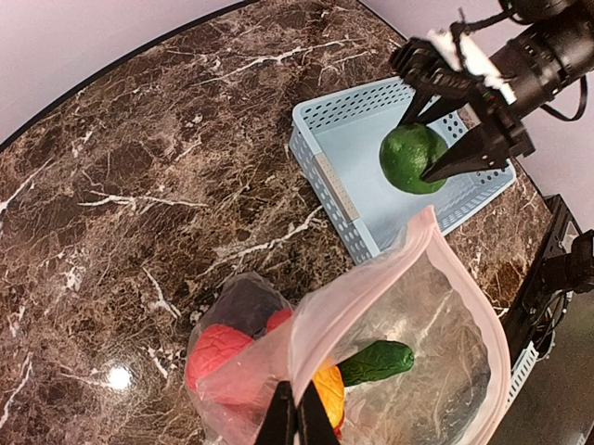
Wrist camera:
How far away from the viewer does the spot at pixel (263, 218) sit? 38.6 centimeters.
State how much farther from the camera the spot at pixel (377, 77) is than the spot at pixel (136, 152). 12.0 centimeters.
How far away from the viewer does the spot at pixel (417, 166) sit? 25.7 centimeters.
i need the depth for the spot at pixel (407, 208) 43.0 centimeters.
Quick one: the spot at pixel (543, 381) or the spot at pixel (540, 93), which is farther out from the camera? The spot at pixel (543, 381).
